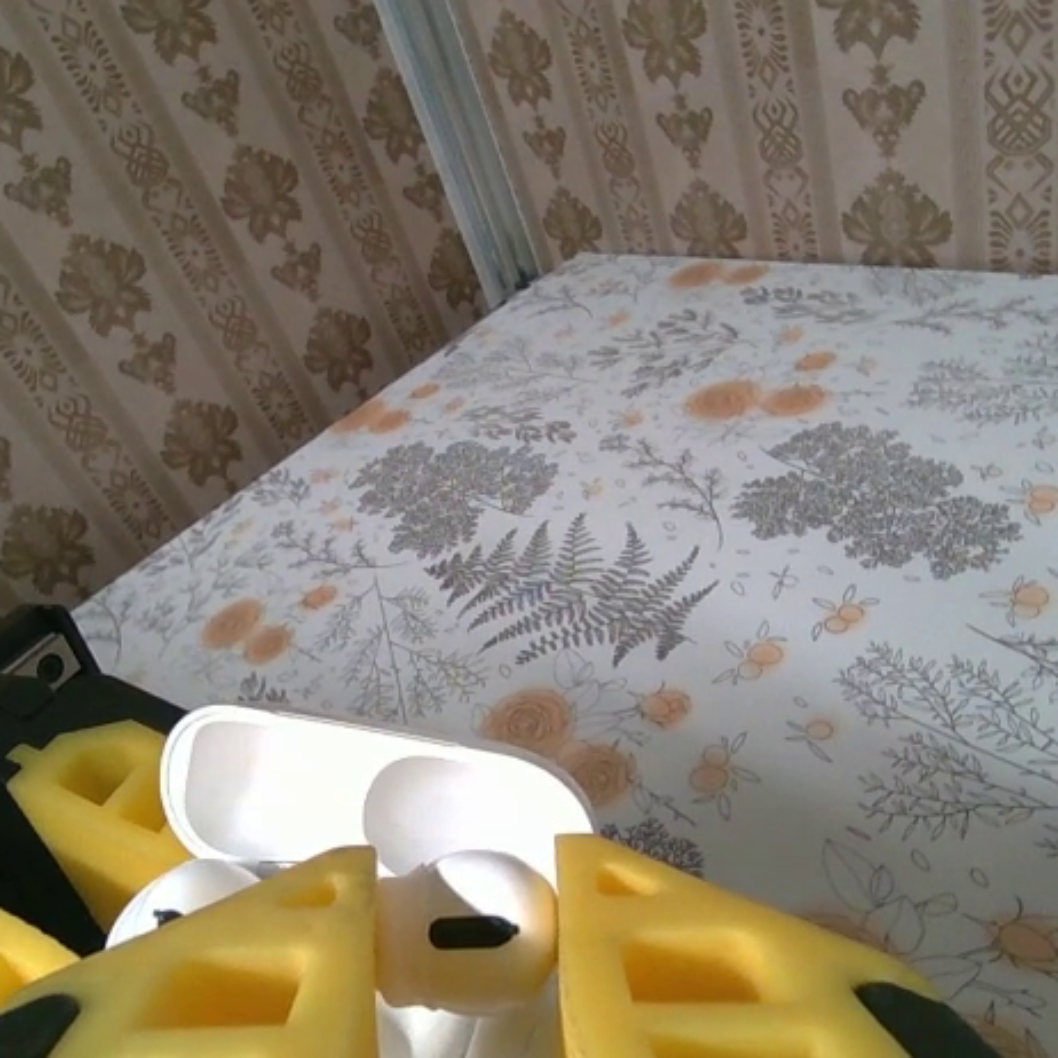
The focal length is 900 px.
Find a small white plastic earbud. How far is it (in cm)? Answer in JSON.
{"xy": [468, 926], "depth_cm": 8.3}
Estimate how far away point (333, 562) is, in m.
0.526
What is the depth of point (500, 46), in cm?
68.9
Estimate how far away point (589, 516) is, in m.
0.466
